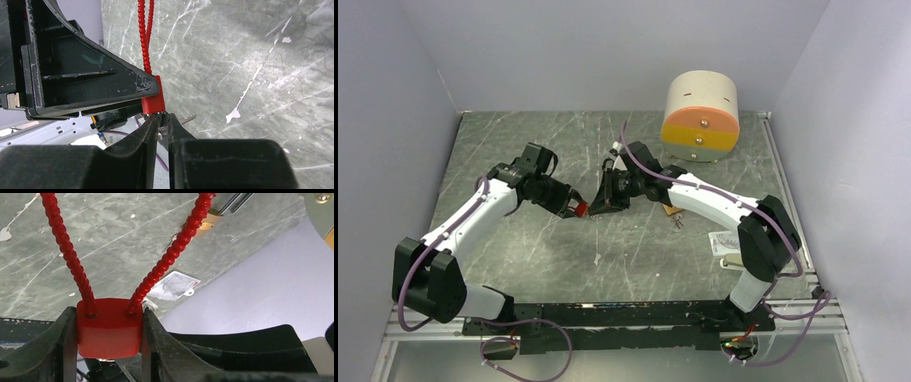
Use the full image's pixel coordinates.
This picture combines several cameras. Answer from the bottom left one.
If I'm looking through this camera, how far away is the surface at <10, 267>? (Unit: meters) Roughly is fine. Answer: 0.28 meters
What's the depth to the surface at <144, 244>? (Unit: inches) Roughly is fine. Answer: 16 inches
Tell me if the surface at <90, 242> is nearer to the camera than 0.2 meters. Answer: nope
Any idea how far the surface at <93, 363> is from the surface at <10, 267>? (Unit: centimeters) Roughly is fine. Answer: 34 centimeters
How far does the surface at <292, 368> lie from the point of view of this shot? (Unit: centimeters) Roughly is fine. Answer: 19 centimeters
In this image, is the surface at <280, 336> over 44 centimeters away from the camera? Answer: nope
